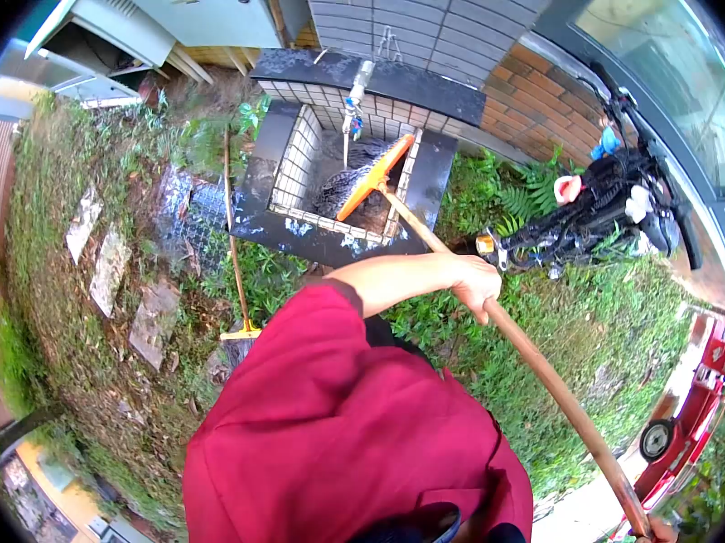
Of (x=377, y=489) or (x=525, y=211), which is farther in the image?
(x=525, y=211)

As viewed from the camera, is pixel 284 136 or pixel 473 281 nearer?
pixel 473 281

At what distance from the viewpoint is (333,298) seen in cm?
28.4

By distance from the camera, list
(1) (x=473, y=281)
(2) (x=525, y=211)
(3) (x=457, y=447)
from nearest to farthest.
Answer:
(3) (x=457, y=447) → (1) (x=473, y=281) → (2) (x=525, y=211)

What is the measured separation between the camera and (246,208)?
834mm

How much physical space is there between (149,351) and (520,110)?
229.5 cm

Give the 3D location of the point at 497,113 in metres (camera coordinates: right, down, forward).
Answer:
(0.475, -0.562, 0.790)

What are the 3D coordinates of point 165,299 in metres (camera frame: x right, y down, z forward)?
(-1.132, 0.153, 1.311)

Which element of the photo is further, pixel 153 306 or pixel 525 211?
pixel 153 306

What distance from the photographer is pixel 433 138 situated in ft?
2.513

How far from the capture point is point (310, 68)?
594 mm

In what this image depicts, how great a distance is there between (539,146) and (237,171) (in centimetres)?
135.7

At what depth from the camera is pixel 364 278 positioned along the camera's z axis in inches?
14.33

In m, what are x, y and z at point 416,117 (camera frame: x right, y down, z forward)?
(0.153, -0.443, 0.705)

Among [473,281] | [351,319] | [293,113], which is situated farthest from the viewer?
[293,113]

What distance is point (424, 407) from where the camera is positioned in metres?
0.214

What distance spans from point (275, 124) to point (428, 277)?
2.374 ft

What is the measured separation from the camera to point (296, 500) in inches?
4.03

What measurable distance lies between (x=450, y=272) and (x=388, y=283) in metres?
0.103

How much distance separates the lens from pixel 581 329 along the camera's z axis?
124.5 centimetres

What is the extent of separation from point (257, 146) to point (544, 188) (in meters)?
1.146

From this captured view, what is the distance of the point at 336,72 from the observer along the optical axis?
0.594 meters

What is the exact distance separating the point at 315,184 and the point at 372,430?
104.9 centimetres
